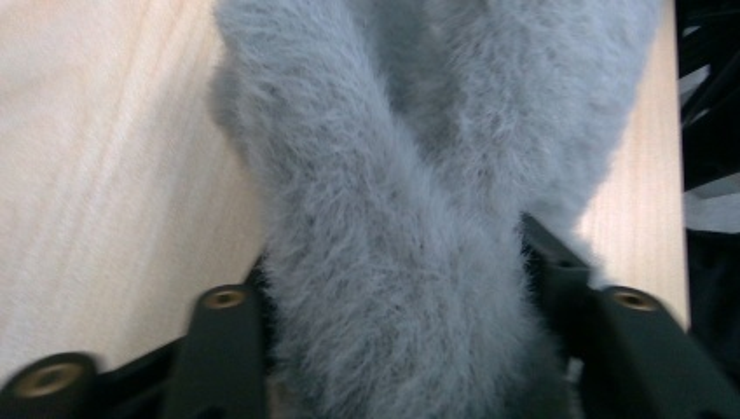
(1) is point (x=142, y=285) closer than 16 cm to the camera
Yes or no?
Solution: yes
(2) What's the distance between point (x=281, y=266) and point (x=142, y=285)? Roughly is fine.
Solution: approximately 5 cm
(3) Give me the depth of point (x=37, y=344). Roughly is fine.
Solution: approximately 9 cm
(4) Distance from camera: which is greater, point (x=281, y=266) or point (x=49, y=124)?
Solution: point (x=49, y=124)
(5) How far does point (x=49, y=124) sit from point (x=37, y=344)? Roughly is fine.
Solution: approximately 5 cm
